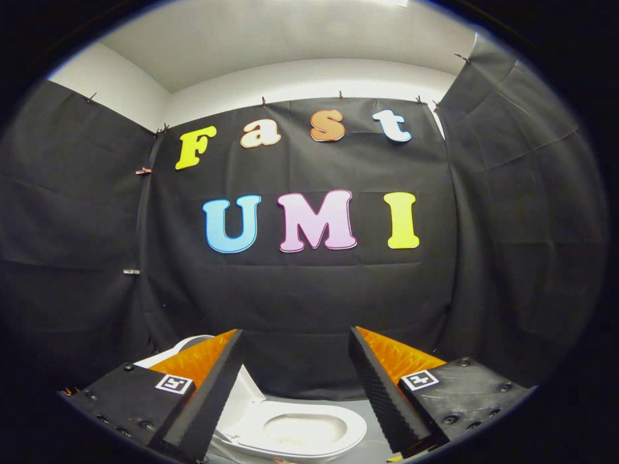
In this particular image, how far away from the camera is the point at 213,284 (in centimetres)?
86.2

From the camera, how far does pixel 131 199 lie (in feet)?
2.924

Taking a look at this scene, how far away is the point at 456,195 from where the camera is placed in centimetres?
87.1

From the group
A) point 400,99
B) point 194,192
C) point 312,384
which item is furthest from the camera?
point 400,99

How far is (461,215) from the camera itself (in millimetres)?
835

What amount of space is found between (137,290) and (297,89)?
1.735 metres

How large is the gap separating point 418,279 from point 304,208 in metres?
0.604

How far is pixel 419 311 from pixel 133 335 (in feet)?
4.685

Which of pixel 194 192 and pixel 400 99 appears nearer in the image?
pixel 194 192

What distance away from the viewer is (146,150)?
1.020 meters

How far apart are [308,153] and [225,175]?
0.425 meters

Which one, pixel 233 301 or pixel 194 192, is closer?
pixel 233 301

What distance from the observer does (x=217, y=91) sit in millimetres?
1266

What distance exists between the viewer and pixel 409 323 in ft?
2.618

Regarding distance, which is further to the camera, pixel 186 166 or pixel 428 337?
pixel 186 166

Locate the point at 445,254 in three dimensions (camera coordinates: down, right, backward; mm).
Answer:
(107, 611, -836)

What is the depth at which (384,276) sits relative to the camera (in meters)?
0.833

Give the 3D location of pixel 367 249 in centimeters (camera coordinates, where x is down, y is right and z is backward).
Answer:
(8.0, 23.5, -86.1)

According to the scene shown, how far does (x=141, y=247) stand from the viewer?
2.965 feet

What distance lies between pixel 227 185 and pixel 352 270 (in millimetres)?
720

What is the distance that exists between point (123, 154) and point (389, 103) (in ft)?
5.394

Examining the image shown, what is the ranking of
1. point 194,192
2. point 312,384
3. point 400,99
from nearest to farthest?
point 312,384, point 194,192, point 400,99

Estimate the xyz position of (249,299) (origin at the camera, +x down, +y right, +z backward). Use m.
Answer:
(0.325, -0.251, -0.843)
